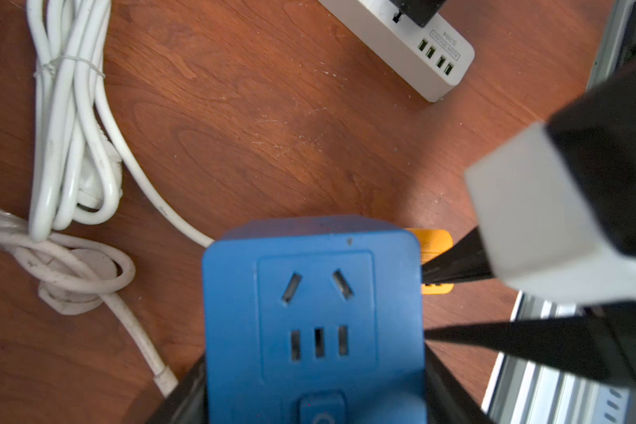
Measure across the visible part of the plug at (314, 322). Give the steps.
True span ≈ 5.8 cm
Edges: (205, 326), (422, 319)
Span in pixels = √((422 - 205)² + (326 - 319)²) = 217 px
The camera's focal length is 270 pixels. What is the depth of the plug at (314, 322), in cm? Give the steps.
Distance from the camera = focal length × true span / span in pixels = 270 × 5.8 / 217 = 7.2 cm
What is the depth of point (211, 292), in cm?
6.8
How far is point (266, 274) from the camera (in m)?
0.069
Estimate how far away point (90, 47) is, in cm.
17.2
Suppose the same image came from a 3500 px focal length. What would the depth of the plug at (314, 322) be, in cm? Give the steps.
Distance from the camera = focal length × true span / span in pixels = 3500 × 5.8 / 217 = 93.5 cm
